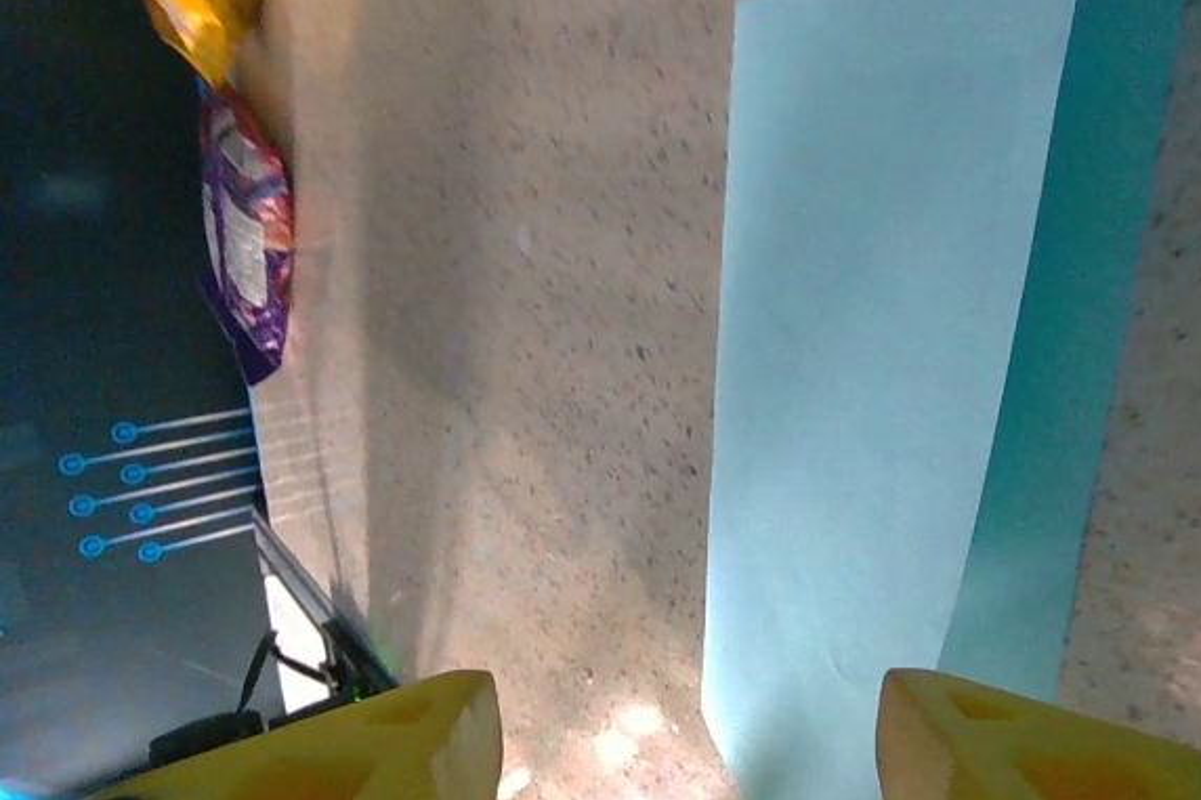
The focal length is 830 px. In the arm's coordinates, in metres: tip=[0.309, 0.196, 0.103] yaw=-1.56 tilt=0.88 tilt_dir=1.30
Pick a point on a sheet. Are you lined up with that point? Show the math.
Sheet: at (903, 316)
Spot straight below the gripper: (1076, 506)
Error right in the image ≈ -0.040 m
Error up in the image ≈ 0.031 m
Image right, in the arm's axes = (cos(yaw), sin(yaw)) = (cos(-1.56), sin(-1.56)) = (0.011, -1.000)
Image up, in the arm's axes = (-sin(yaw), cos(yaw)) = (1.000, 0.011)
Move = error right × image right + error up × image up = -0.040 × (0.011, -1.000) + 0.031 × (1.000, 0.011) = (0.031, 0.040) m
Target = tip + move = (0.309, 0.196) + (0.031, 0.040) = (0.340, 0.236) m
Distance to move = √(0.031² + 0.040²) = 0.051 m
Lined up (within 0.02 m)? 0.051 ≥ 0.02, so no
